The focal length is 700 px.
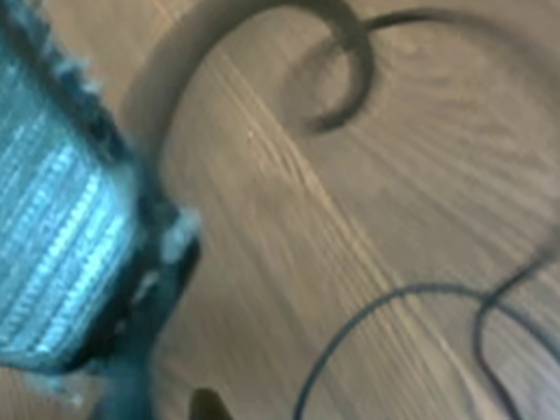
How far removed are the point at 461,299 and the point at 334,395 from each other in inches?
4.05

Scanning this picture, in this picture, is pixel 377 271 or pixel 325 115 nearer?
pixel 377 271

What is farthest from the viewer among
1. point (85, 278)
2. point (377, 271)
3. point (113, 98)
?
point (113, 98)

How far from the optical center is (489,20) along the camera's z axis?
554 mm

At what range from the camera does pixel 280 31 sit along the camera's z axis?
0.63 meters

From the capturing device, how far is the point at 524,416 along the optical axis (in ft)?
1.42

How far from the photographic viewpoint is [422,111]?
1.781ft

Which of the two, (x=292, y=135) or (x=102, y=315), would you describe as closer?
(x=102, y=315)

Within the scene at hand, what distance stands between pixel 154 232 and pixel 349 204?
18.75 inches

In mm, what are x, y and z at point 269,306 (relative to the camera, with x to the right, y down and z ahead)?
(-10, 70, 522)

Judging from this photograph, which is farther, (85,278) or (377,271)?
(377,271)

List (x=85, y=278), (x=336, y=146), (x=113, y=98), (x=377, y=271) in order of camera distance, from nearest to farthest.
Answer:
(x=85, y=278)
(x=377, y=271)
(x=336, y=146)
(x=113, y=98)

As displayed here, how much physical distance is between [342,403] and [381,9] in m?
0.32

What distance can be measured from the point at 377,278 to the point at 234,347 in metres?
0.11

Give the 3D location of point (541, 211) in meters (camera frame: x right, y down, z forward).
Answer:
(0.165, 0.000, 0.479)

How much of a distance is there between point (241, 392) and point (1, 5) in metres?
0.46

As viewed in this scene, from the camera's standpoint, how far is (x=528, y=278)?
18.30 inches

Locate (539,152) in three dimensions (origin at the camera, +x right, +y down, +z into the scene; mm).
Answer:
(171, -39, 497)

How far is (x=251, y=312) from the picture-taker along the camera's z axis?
526 millimetres

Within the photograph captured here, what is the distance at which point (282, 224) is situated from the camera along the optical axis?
1.795ft

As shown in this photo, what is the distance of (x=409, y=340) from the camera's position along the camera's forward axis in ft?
1.56

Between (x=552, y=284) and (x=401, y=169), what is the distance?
12.8 centimetres

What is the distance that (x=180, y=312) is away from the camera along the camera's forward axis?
548mm
